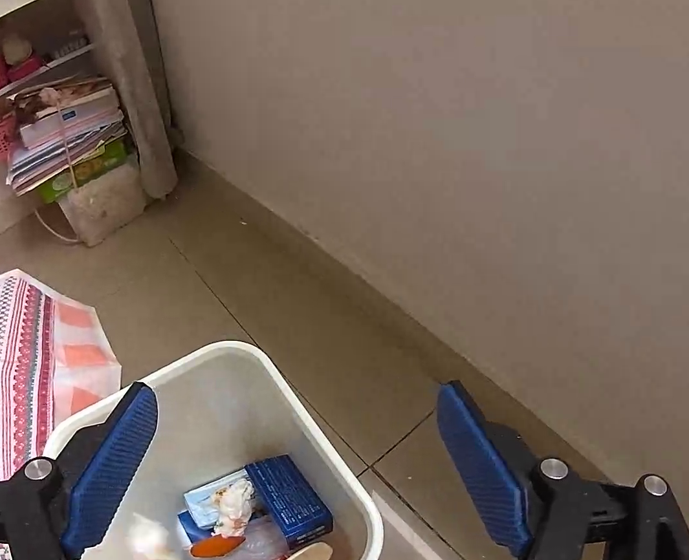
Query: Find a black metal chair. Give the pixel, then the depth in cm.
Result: not in this picture
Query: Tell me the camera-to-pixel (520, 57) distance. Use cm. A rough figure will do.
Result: 26 centimeters
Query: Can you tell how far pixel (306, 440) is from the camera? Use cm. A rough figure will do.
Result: 27 centimeters
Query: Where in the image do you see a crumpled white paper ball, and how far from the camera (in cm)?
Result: (154, 556), 32 centimeters
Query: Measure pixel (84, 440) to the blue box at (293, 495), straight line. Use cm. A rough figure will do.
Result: 37 centimeters
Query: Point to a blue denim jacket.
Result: not in this picture
